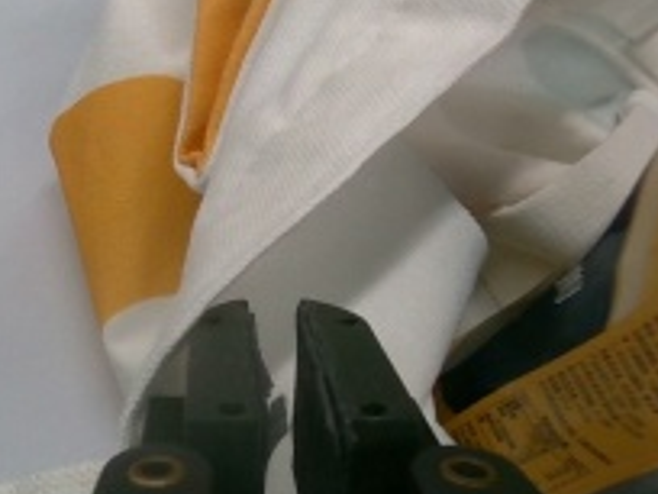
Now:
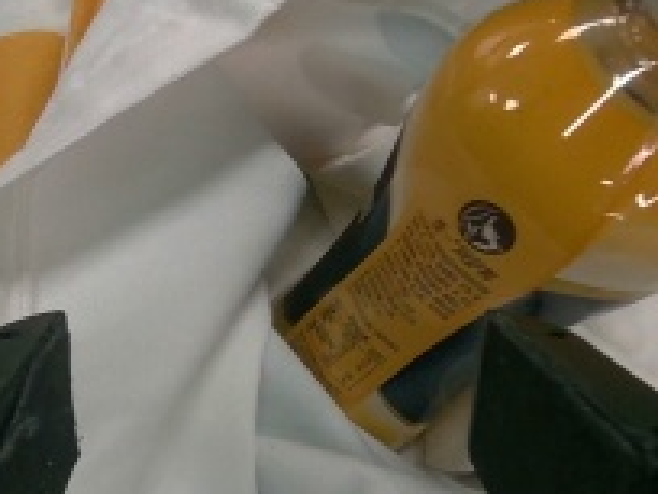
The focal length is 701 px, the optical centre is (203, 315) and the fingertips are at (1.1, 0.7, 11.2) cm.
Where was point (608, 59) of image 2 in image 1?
out of view
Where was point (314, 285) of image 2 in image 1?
[487, 370]
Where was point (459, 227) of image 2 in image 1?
out of view
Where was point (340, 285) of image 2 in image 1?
[528, 377]
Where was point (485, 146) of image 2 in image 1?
out of view
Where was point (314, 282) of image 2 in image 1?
[486, 366]
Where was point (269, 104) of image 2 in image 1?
[428, 148]
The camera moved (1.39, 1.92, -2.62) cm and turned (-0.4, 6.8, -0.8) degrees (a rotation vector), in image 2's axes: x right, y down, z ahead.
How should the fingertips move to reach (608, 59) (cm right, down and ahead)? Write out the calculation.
In image 1: out of view, so can't triangulate
Depth by eye ~ 10.7 cm
Right of the camera = (x - centre x) * depth / focal length = (608 - 203) * 10.7 / 701 = 6.2 cm
Down from the camera = (y - centre y) * depth / focal length = (59 - 315) * 10.7 / 701 = -3.9 cm
From the fingertips = (right, down, depth) - fingertips = (6.2, -3.9, 10.7) - (1.1, 0.7, 11.2) = (5.1, -4.6, -0.5) cm
Between the fingers? no
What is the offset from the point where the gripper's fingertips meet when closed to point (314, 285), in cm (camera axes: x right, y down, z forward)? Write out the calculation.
In image 1: (487, 370)
Lens distortion: small
Corrected for the turn = (487, 370) rotated by (0.4, -6.8, 0.8) degrees = (393, 366)
Disparity in y = 366 - 285 = 81 px
Pixels from centre = 366 - 315 = 51 px
Depth = (focal length * move down - pixels from centre * move ahead) / disparity = (701 * 1.92 - 51 * (-2.62)) / 81 = (1345.92 - (-133.62)) / 81 = 1479.54 / 81 = 18.3 cm
Right of the camera = (x - centre x) * depth / focal length = (314 - 203) * 18.3 / 701 = 2.9 cm
Down from the camera = (y - centre y) * depth / focal length = (285 - 315) * 18.3 / 701 = -0.8 cm
From the fingertips = (right, down, depth) - fingertips = (2.9, -0.8, 18.3) - (1.1, 0.7, 11.2) = (1.8, -1.5, 7.1) cm
Between the fingers? no
